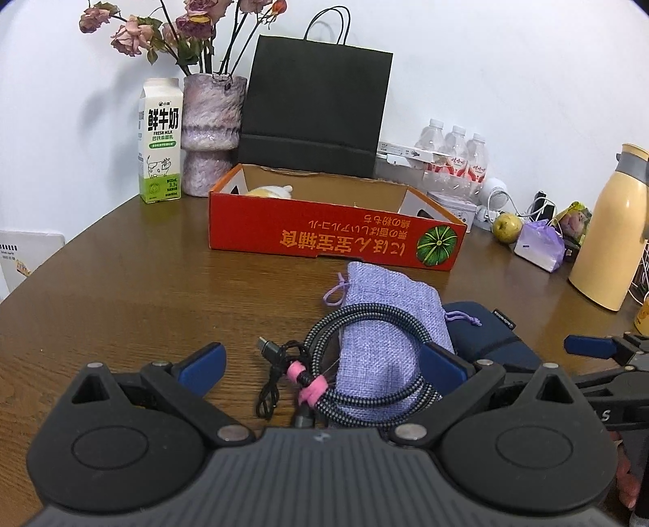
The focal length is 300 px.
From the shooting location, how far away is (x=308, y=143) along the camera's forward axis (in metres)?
0.520

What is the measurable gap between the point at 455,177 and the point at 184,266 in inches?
23.75

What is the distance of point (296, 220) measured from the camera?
342 millimetres

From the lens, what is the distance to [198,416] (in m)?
0.064

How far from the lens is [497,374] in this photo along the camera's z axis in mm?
83

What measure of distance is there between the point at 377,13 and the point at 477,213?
1.827 feet

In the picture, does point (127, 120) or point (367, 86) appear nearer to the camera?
point (367, 86)

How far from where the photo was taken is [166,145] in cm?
45.6

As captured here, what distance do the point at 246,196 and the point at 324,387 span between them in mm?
234

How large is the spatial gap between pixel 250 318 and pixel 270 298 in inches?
1.43

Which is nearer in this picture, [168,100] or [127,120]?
[168,100]

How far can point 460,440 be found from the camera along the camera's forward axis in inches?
2.11

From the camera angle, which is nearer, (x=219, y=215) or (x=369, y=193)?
(x=219, y=215)

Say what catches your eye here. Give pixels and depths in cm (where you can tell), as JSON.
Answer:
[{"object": "open red cardboard box", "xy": [337, 239], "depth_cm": 36.0}, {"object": "milk carton", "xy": [159, 142], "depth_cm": 44.4}, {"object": "lilac drawstring pouch", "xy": [385, 300], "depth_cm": 21.9}, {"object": "yellow flask", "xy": [613, 231]}, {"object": "coiled braided cable", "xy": [365, 349]}, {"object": "black paper bag", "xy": [312, 118], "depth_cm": 50.1}]

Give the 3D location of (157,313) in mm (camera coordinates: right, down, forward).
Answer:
(-144, 37, 233)

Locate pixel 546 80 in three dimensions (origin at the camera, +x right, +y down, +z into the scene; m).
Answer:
(0.636, -0.541, 0.554)

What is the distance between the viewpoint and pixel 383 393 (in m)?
0.161

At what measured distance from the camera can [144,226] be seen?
1.278 ft
